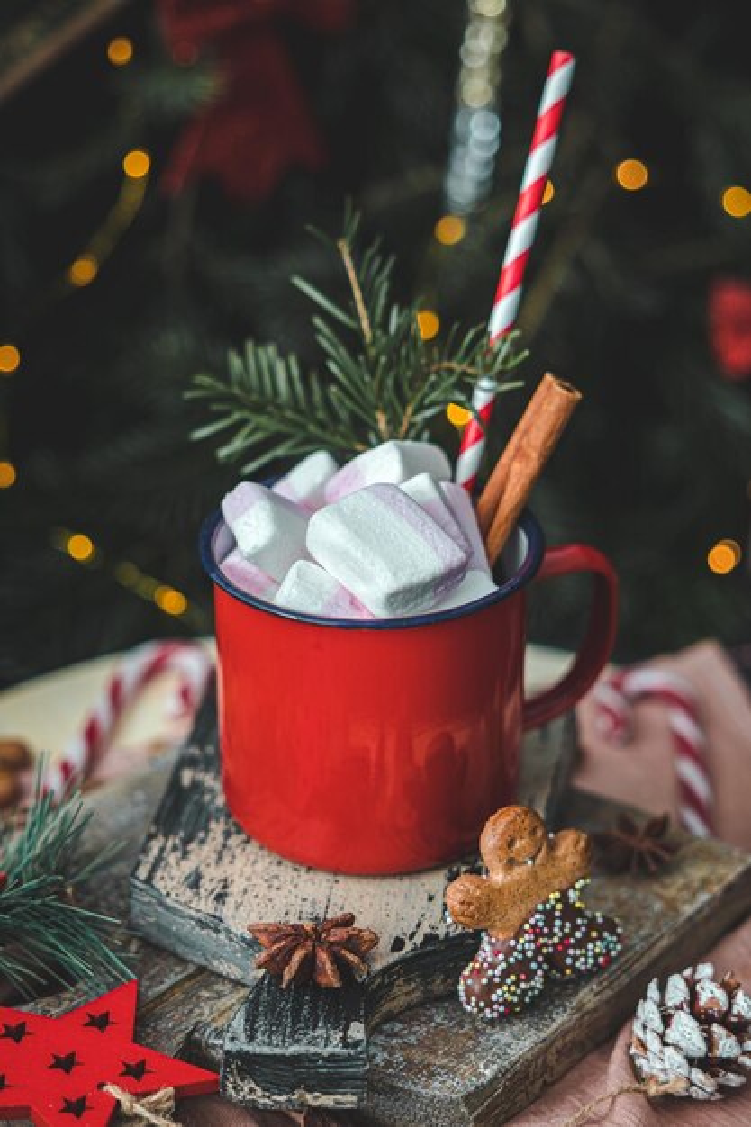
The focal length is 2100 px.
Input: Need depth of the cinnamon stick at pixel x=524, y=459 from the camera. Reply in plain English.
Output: It's about 52.3 cm away.
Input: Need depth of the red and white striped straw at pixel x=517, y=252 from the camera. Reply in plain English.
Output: It's about 51.9 cm away.
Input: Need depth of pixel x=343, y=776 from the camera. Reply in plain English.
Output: It's about 50.9 cm away.
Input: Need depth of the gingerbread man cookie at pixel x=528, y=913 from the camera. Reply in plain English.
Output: It's about 50.4 cm away.
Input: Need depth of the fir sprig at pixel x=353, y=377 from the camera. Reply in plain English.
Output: It's about 55.0 cm away.
